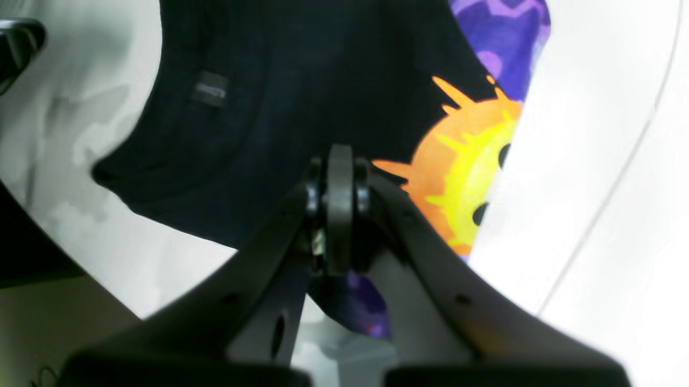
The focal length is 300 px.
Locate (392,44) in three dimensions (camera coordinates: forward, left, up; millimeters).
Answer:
(207, -33, 105)

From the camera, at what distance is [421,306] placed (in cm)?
6.3

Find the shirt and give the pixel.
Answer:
[301,80]

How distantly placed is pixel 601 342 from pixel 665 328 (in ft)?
0.101

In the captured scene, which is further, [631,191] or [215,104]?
[215,104]

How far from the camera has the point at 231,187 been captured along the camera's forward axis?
0.802ft

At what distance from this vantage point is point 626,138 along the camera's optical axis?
6.31 inches

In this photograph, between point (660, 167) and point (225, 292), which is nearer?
point (225, 292)

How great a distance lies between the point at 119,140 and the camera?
0.954 feet

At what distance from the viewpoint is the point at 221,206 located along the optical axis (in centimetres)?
24.6

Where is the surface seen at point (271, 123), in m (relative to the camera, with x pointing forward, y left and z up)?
(0.235, 0.059, 0.056)

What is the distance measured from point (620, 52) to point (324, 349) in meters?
0.260

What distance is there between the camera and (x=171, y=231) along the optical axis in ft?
0.861

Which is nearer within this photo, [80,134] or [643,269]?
[643,269]

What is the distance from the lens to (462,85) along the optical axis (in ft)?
0.616

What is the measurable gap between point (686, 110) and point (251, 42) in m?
0.285

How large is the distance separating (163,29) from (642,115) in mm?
364

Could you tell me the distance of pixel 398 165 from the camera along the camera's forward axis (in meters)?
0.196
